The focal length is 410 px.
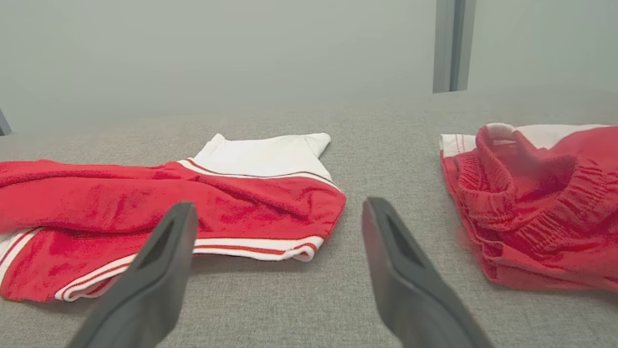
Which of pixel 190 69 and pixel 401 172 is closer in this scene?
pixel 401 172

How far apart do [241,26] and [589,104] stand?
580mm

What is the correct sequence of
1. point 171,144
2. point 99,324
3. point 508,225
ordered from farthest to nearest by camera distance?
1. point 171,144
2. point 508,225
3. point 99,324

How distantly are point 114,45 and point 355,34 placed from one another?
0.48 m

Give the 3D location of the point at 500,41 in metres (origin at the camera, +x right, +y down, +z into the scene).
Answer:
(0.348, -0.242, 0.783)

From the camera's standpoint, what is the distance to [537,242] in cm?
24.1

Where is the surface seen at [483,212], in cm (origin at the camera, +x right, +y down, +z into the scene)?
(10.5, 2.3, 25.8)

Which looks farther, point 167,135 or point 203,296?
point 167,135

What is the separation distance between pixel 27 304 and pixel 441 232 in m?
0.29

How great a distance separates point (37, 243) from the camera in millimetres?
293

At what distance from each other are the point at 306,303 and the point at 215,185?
0.12 metres

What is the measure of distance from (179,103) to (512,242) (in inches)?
30.30

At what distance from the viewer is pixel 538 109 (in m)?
0.46

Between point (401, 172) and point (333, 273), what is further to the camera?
point (401, 172)

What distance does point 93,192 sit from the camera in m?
0.30

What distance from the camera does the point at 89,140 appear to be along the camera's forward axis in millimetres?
494

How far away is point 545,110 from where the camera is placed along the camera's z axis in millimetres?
451

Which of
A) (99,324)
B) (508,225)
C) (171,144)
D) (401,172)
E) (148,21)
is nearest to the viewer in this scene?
(99,324)

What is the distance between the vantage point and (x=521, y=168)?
11.24 inches

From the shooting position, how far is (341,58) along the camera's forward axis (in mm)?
813

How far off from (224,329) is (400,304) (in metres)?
0.18

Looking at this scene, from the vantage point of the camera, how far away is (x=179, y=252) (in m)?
0.09

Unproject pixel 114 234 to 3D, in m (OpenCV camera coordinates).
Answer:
(-0.151, 0.047, 0.308)
